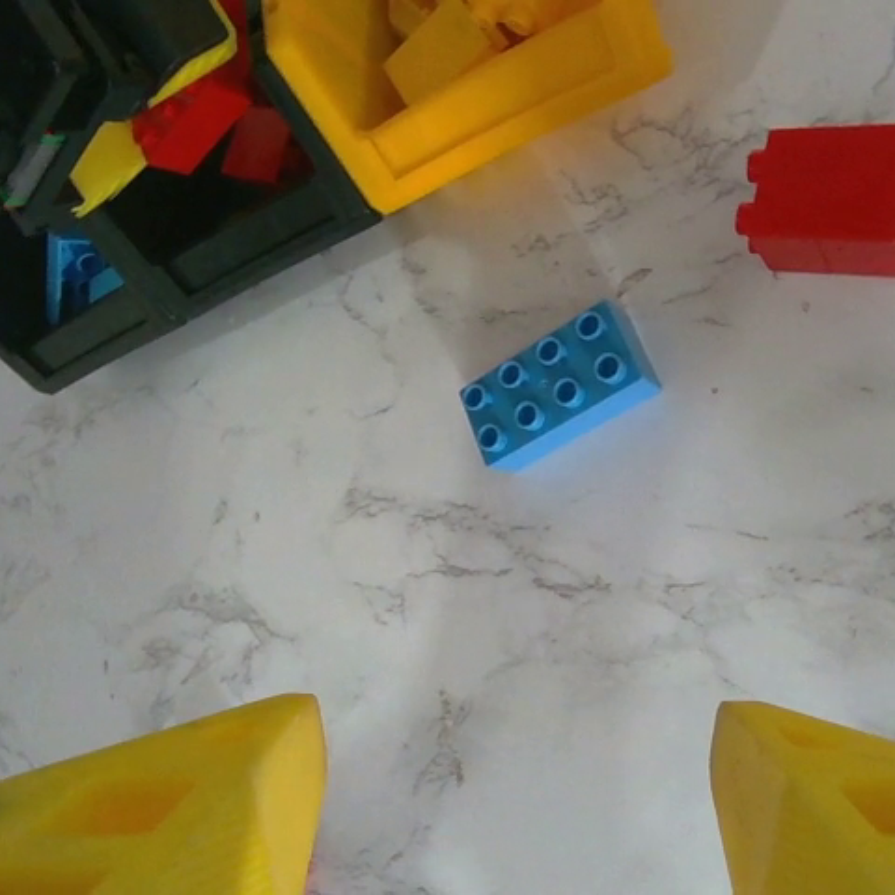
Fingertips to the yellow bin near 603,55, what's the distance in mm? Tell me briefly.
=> 216 mm away.
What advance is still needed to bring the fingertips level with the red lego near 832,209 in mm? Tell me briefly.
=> 136 mm along the approach axis.
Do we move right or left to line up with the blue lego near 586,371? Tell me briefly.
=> Right, I think.
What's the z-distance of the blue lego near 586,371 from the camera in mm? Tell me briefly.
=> Approximately 240 mm.
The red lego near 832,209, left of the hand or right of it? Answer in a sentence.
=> Pretty sure it's right.
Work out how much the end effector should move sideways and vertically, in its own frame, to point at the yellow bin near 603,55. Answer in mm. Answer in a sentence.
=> It's 26 mm to the right and 90 mm up.
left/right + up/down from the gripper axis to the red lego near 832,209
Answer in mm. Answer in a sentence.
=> Aligning the claw with the red lego near 832,209 in the tool frame takes 83 mm to the right and 50 mm up.
